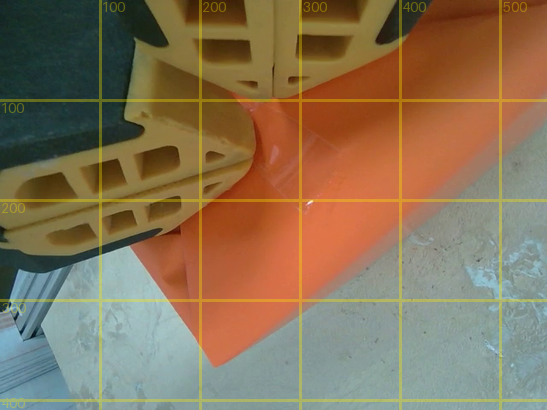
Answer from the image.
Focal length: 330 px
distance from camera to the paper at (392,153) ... 78 millimetres
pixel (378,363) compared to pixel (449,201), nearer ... Pixel (449,201)
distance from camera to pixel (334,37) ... 72 millimetres
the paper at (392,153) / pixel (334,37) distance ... 29 millimetres
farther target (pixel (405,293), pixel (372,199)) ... Pixel (405,293)
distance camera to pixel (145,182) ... 81 millimetres
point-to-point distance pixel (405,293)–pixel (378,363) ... 59 millimetres
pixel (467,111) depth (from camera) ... 73 millimetres
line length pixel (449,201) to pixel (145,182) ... 187 millimetres
